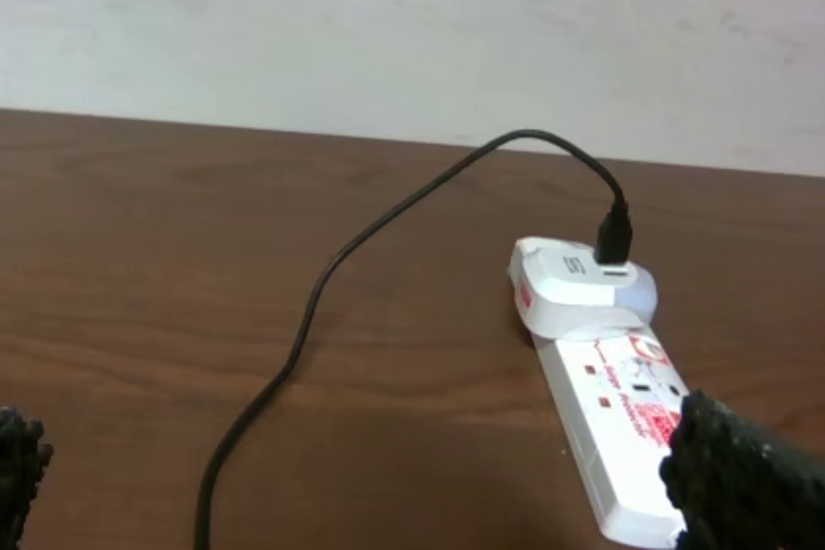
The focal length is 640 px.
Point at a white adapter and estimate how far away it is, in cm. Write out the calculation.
Location: (586, 303)
Opposite edges: (568, 242), (670, 547)
Size in pixels = sqrt((670 - 568)**2 + (547 - 242)**2) = 322 px
Real size ~ 15.6 cm
Depth = focal length * real size / size in pixels = 640 * 15.6 / 322 = 31.0 cm
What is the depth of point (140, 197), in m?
0.488
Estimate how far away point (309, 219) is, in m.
0.478
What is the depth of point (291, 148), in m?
0.585
